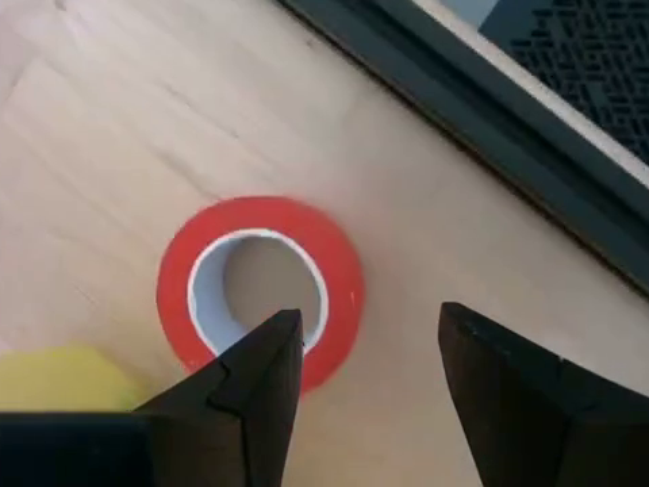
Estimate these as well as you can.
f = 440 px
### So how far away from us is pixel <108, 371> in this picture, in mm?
152

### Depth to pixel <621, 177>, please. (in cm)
11.5

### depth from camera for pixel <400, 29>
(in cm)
12.0

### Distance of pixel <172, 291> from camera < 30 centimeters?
yes

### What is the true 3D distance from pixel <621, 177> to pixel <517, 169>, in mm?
26

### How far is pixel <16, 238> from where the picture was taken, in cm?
15.7

